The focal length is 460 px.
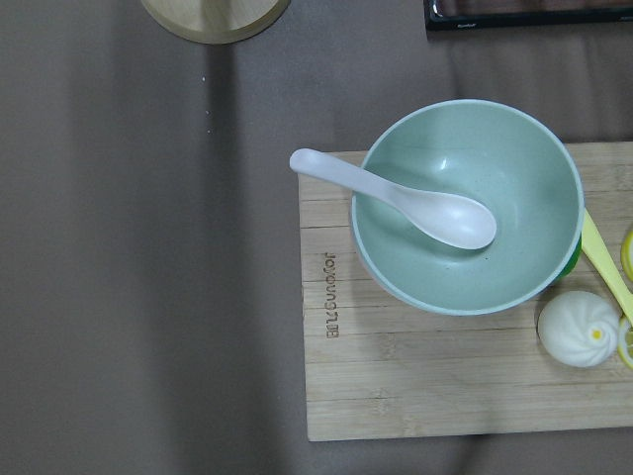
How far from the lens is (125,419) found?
0.38 meters

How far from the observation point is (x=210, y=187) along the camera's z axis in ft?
1.30

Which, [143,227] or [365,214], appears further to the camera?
[143,227]

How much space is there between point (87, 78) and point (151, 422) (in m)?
0.30

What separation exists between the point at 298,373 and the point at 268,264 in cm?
9.5

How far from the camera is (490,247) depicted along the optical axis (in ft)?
1.05

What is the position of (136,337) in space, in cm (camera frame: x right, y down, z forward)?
(-15.3, 8.6, 38.8)

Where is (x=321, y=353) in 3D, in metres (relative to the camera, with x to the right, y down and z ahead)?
(0.004, 0.098, 0.380)

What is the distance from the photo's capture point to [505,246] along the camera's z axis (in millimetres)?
313

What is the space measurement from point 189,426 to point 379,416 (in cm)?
15.9

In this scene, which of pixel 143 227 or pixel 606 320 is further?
pixel 143 227

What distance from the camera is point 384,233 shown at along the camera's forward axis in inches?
12.56

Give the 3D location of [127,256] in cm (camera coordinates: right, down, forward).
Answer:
(-16.3, 1.8, 39.2)

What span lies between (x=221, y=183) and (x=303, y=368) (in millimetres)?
173

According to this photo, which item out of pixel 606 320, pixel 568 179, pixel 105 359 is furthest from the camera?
pixel 105 359

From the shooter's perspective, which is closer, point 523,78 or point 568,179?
point 568,179

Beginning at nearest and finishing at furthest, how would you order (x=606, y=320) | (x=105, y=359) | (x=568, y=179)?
(x=568, y=179)
(x=606, y=320)
(x=105, y=359)

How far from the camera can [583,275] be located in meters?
0.39

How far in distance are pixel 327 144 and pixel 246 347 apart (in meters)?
0.19

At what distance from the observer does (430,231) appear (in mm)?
314

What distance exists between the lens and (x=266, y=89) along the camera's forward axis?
0.40 meters

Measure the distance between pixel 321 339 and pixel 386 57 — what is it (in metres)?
0.25

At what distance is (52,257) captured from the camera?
1.286 feet
